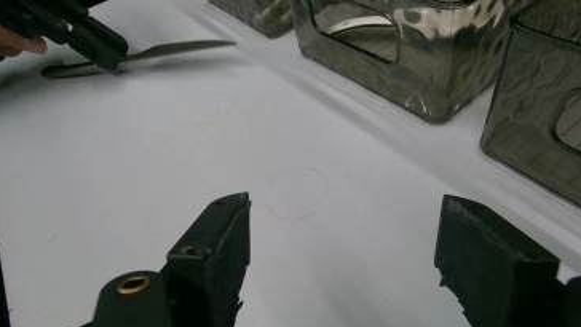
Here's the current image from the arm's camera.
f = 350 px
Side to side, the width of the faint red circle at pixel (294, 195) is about four centimetres.
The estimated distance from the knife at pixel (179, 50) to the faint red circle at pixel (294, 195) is twenty-three centimetres.
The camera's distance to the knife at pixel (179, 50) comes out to thirty-four centimetres.
